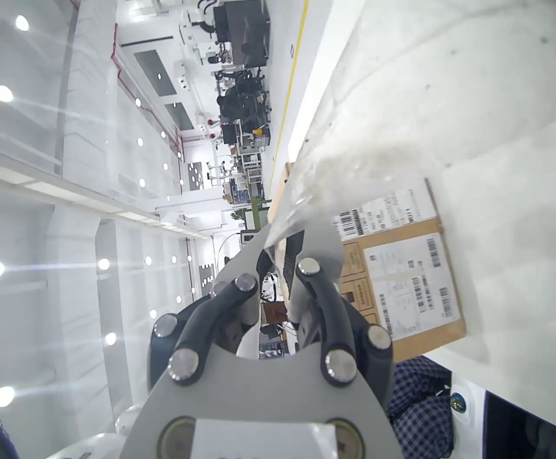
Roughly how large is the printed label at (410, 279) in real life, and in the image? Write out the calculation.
Actual span ~ 9.6 cm
Edges: (401, 240), (423, 331)
Span in the image = sqrt((423 - 401)**2 + (331 - 240)**2) = 94 px
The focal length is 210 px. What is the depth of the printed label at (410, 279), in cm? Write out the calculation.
Depth = focal length * actual span / span in the image = 210 * 9.6 / 94 = 21.4 cm
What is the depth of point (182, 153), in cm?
687.2
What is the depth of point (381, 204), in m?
0.222
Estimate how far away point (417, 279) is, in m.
0.209
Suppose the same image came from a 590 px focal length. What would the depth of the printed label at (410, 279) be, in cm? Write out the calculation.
Depth = focal length * actual span / span in the image = 590 * 9.6 / 94 = 60.3 cm
